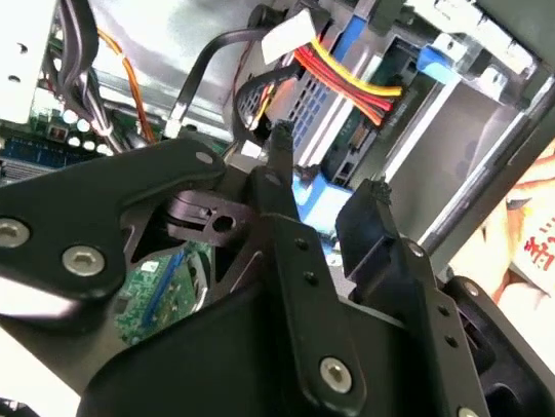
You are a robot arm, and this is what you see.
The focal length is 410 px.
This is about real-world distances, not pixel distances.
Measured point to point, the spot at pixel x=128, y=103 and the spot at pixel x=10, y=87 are one hundred seventy millimetres apart.
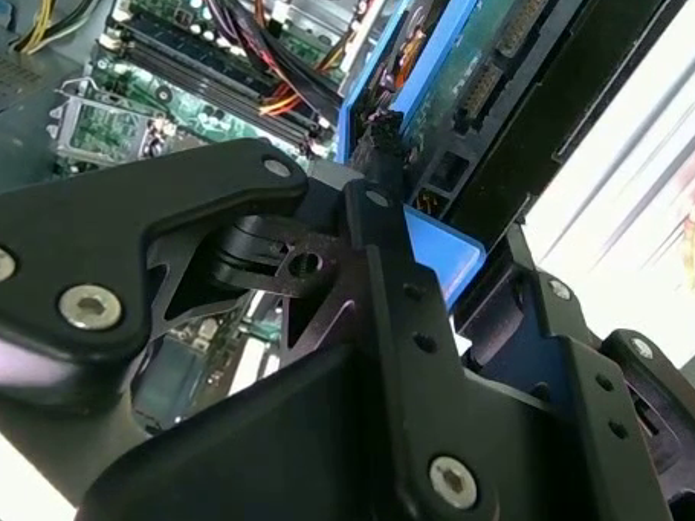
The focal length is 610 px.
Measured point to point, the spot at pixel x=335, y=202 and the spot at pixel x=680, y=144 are three hundred ninety-four millimetres apart.
